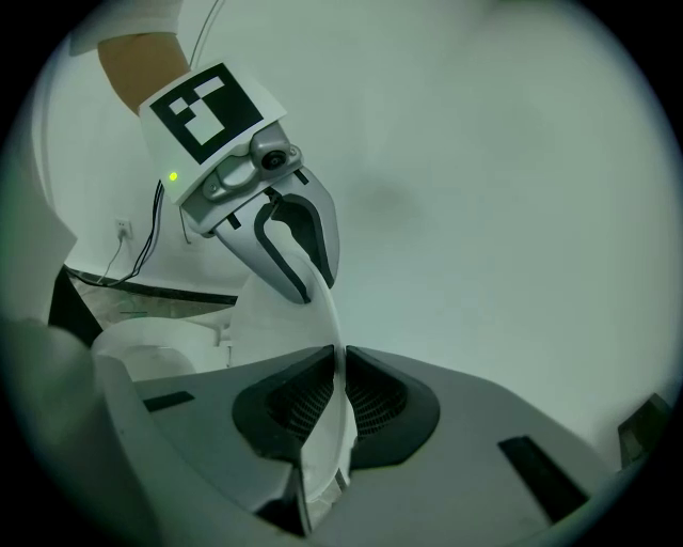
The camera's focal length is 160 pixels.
The estimated depth of the surface at <450, 249> from the camera is 0.35 m.
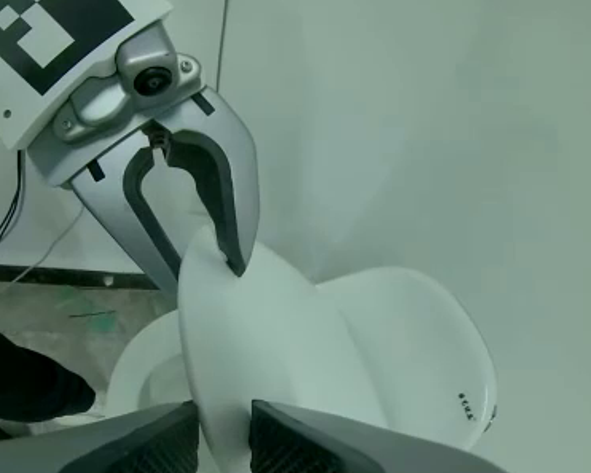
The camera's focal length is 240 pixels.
The estimated depth of the surface at <427, 175> from the camera is 0.79 m.
